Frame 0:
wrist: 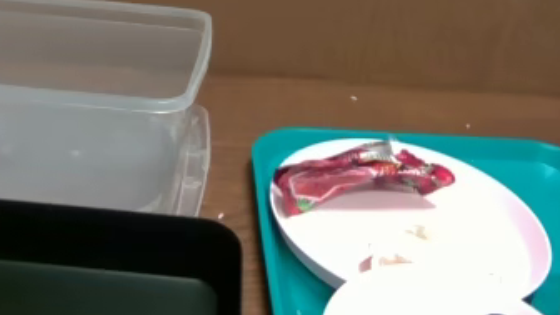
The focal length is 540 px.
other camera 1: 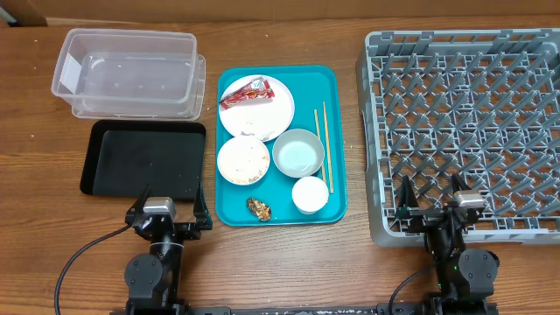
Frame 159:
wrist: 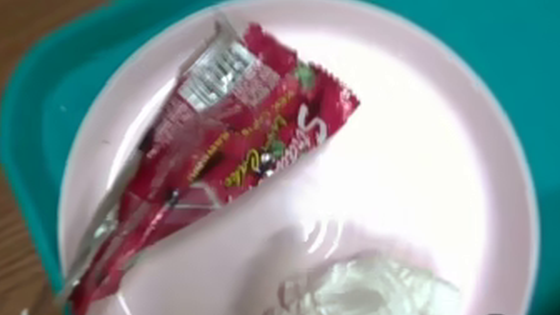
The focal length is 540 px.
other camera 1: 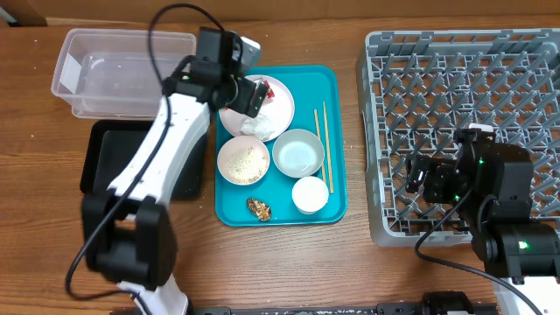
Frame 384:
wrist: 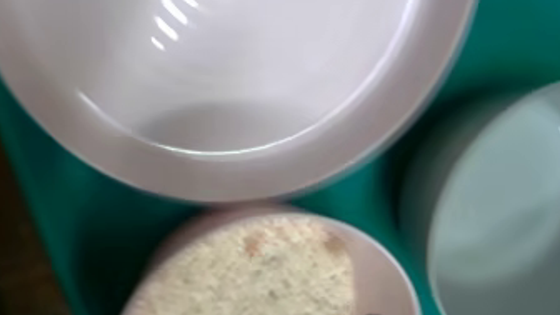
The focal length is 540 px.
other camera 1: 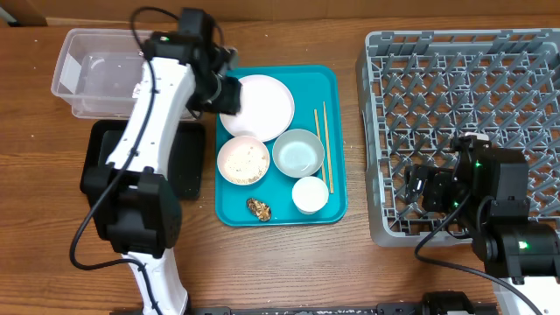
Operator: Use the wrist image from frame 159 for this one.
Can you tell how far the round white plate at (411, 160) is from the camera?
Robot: Roughly 23.6 cm
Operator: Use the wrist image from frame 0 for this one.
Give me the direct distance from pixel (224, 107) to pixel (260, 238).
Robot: Roughly 19.7 cm
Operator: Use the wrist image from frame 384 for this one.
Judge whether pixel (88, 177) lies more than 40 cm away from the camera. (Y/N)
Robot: N
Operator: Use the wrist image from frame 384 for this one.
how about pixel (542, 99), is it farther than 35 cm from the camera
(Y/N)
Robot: N
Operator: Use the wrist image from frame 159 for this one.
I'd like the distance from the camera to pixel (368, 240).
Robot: Roughly 23.5 cm
